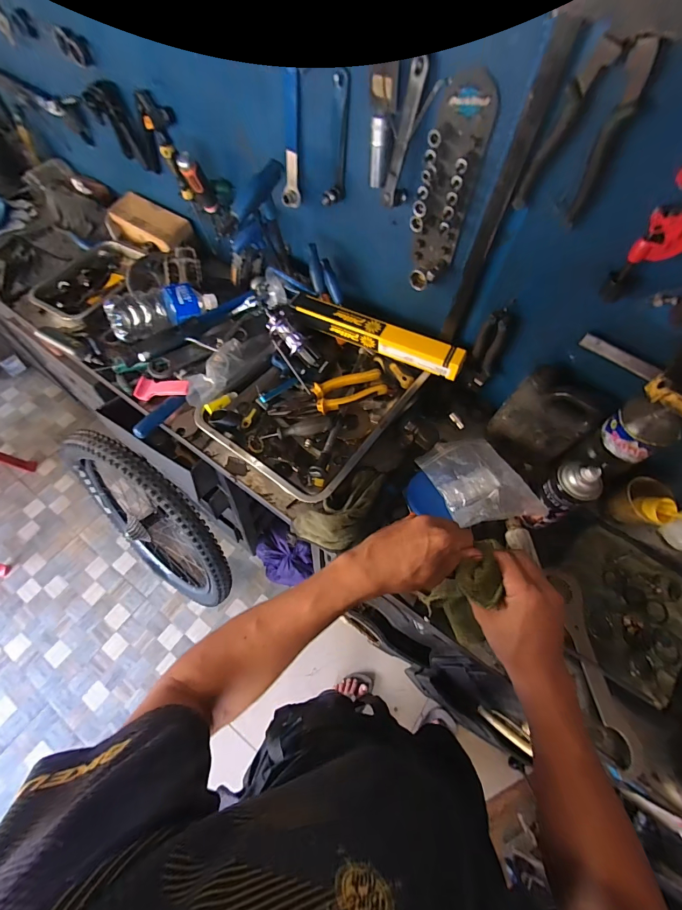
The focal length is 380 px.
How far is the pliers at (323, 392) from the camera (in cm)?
67.3
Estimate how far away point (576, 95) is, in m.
0.391
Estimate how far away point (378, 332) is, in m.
0.692
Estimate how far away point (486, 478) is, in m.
0.606
